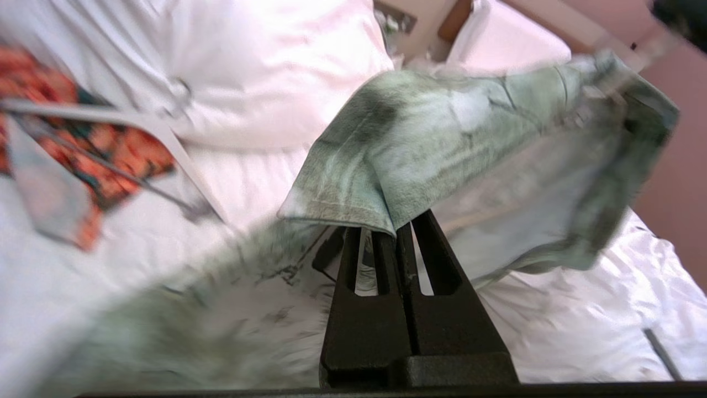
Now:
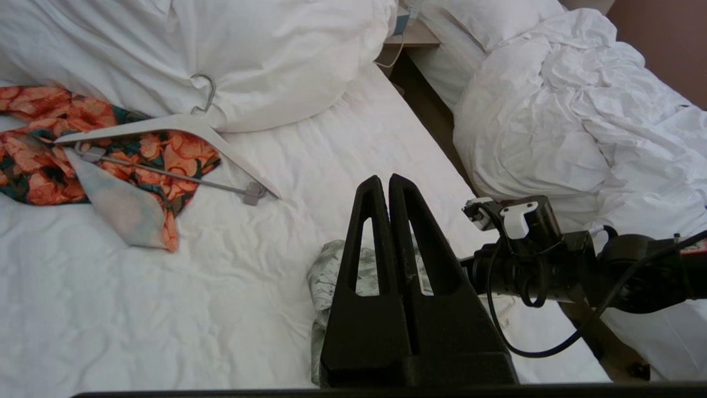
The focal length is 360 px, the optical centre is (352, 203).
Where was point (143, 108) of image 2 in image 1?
[108, 96]
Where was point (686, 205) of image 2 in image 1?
[626, 325]
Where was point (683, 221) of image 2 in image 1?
[621, 340]
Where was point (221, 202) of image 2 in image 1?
[160, 210]
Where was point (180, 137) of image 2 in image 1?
[138, 135]
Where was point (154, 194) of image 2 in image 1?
[88, 185]
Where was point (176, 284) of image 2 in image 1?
[74, 286]
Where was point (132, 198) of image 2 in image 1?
[61, 183]
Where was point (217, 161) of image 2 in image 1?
[170, 168]
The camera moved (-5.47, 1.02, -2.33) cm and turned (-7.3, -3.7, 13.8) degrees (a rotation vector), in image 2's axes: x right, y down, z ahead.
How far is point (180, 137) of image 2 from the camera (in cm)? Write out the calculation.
Match in image 1: (138, 135)
Lens distortion: small
Without the rotation = (138, 135) rotated by (7.3, 3.7, -13.8) degrees = (149, 140)
Shift in x = 149 - 180 = -31 px
Pixels from centre = 149 - 352 = -203 px
Depth = (focal length × move right - pixels from centre × move ahead) / shift = (360 × (-5.47) - (-203) × (-2.33)) / (-31) = (-1969.2 - 472.99) / (-31) = -2442.19 / (-31) = 78.8 cm
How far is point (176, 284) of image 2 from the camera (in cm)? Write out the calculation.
Match in image 1: (74, 286)
Lens distortion: small
Without the rotation = (74, 286) rotated by (7.3, 3.7, -13.8) degrees = (137, 293)
Shift in x = 137 - 176 = -39 px
Pixels from centre = 137 - 352 = -215 px
Depth = (focal length × move right - pixels from centre × move ahead) / shift = (360 × (-5.47) - (-215) × (-2.33)) / (-39) = (-1969.2 - 500.95) / (-39) = -2470.15 / (-39) = 63.3 cm
